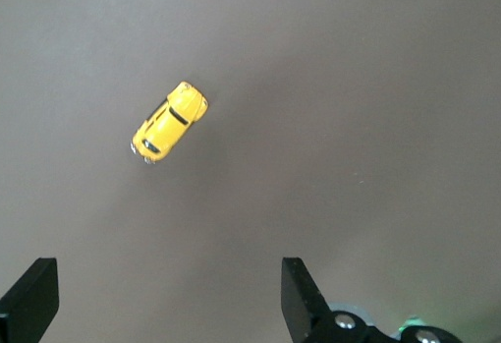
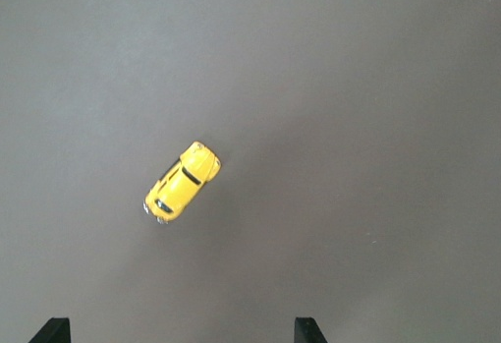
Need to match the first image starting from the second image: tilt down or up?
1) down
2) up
1)

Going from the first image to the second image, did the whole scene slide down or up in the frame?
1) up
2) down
2)

